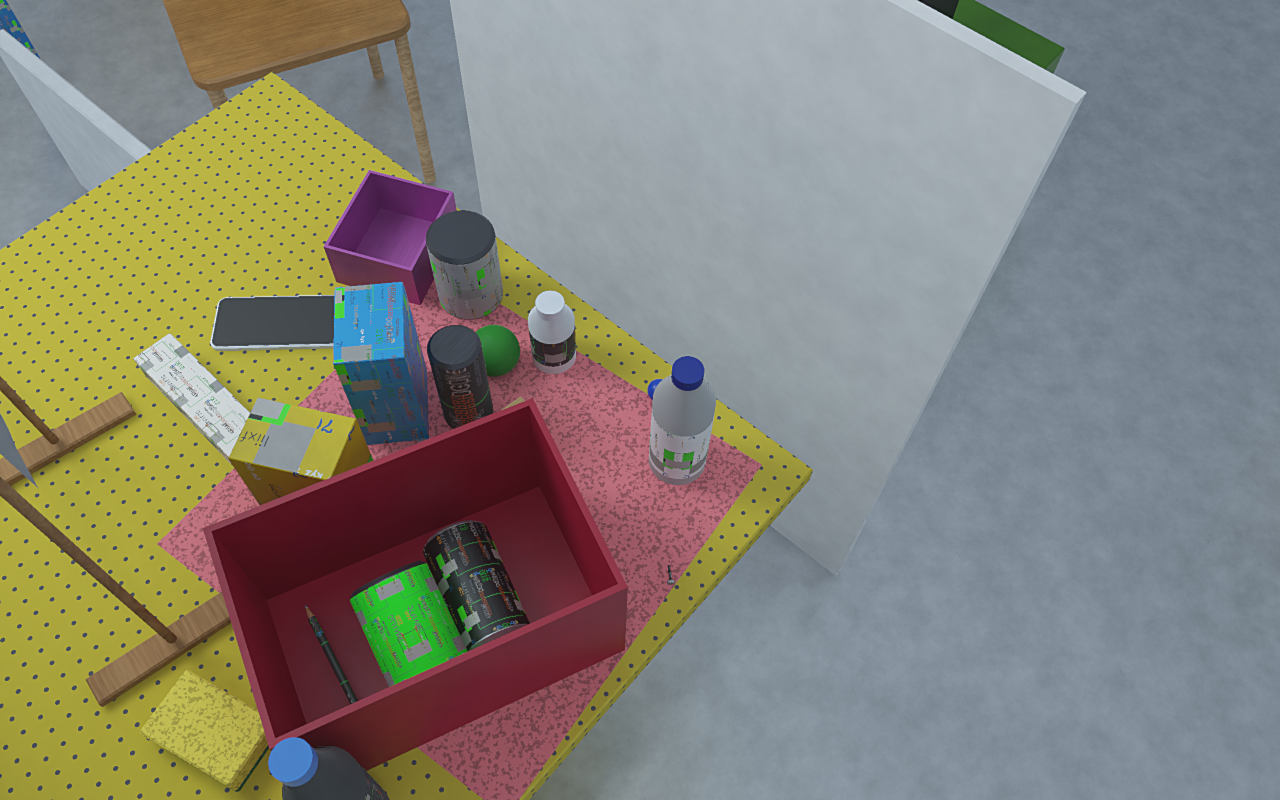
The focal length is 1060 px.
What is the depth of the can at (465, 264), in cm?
119.6
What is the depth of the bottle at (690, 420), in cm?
102.5
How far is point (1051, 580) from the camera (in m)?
2.04
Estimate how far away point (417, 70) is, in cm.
270.4
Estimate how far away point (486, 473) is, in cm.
102.7
